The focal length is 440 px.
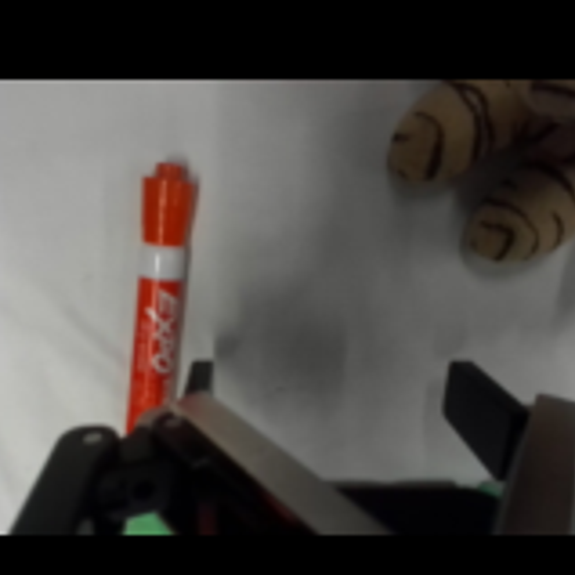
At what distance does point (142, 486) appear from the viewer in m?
0.097

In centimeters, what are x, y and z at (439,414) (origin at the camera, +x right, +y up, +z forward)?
(6.0, -5.1, 17.9)

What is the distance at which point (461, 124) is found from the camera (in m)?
0.140

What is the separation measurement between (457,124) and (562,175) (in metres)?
0.037

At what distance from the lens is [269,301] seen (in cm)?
16.9

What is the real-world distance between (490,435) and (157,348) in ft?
0.352

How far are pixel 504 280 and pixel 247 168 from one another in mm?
104

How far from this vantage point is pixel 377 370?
175 mm

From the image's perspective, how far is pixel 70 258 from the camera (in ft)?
0.532

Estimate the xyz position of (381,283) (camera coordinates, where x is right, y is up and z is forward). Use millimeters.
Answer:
(35, 1, 170)

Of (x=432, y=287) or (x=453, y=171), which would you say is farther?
(x=432, y=287)

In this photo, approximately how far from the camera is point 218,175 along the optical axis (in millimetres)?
161

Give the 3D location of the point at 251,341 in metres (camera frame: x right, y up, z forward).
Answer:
(-0.015, -0.022, 0.171)

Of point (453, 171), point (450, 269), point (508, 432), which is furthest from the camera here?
point (450, 269)

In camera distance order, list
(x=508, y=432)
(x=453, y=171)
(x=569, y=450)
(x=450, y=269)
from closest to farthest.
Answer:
1. (x=569, y=450)
2. (x=508, y=432)
3. (x=453, y=171)
4. (x=450, y=269)

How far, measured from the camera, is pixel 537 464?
88 millimetres

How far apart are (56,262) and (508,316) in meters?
0.174

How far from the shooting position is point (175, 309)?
153 mm

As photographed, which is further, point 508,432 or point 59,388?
point 59,388

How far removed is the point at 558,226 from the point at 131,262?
0.145 m

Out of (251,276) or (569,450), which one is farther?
(251,276)

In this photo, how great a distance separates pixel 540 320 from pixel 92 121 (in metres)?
0.181

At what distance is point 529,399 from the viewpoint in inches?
7.07
